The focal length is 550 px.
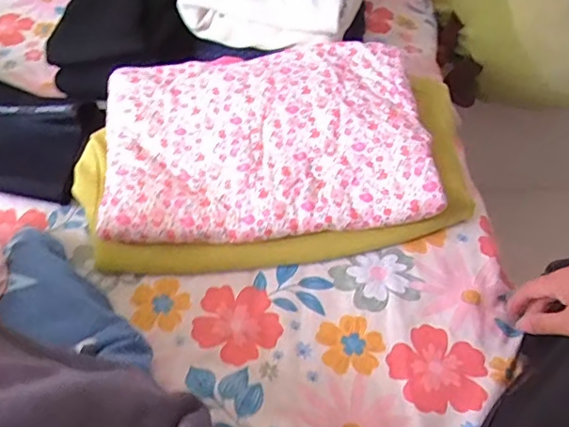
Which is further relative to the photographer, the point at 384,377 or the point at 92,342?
the point at 384,377

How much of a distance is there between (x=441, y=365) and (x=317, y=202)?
0.750ft

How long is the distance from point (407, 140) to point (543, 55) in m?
0.370

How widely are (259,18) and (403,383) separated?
0.528 metres

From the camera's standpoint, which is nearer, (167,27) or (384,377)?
(384,377)

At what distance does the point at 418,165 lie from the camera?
2.188 ft

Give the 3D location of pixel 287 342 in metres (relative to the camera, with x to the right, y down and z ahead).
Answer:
(0.003, 0.149, 0.630)

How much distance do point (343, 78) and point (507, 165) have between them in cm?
71.2

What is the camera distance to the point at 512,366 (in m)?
0.617

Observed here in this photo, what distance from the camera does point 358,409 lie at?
23.13 inches

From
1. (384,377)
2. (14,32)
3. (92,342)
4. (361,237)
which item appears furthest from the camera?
(14,32)

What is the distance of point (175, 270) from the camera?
26.40 inches

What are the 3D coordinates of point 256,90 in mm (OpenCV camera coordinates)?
(-37, -160, 714)

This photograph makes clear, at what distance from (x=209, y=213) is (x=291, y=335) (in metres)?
0.172

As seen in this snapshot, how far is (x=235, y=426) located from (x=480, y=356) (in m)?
0.275

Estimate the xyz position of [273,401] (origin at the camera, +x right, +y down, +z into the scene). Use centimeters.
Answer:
(-1.2, 20.2, 59.0)

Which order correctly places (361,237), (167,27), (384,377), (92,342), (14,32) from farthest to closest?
(14,32) → (167,27) → (361,237) → (384,377) → (92,342)

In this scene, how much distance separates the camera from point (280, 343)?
629 mm

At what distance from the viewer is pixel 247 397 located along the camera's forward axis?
0.592 metres

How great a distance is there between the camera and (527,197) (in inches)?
56.77

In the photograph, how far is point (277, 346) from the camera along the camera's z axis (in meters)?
0.628

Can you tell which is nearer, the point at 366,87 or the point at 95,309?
the point at 95,309

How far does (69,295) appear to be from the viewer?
57.3 cm
